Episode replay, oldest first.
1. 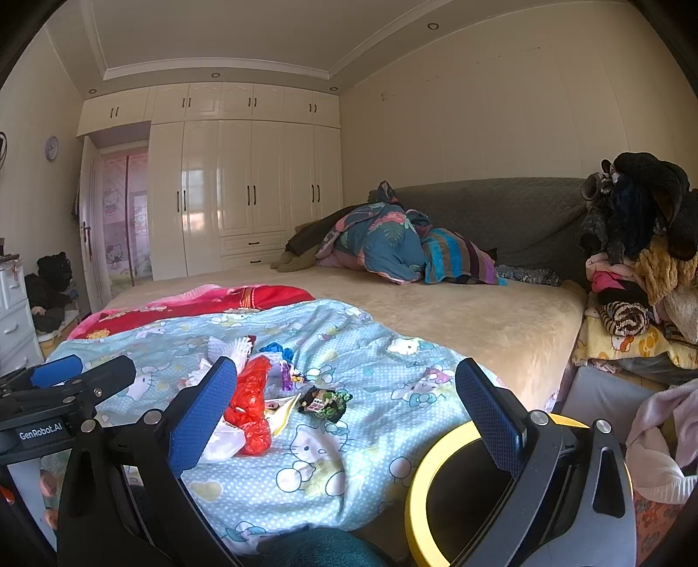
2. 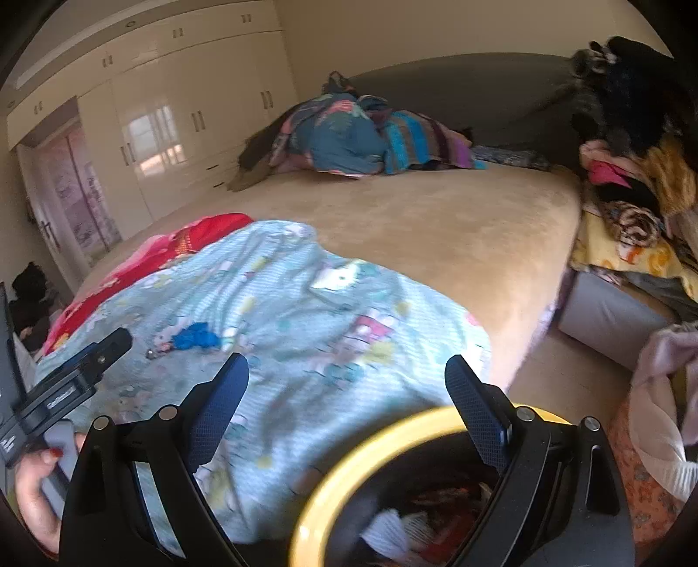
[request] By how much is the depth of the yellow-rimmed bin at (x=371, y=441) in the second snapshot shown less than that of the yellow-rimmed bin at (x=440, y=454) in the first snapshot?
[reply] 0.04 m.
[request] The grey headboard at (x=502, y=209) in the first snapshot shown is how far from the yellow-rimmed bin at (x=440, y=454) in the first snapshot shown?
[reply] 1.64 m.
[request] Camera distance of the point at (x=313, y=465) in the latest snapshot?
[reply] 0.21 m.
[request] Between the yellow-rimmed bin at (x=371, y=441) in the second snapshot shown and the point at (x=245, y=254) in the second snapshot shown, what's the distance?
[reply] 0.48 m.
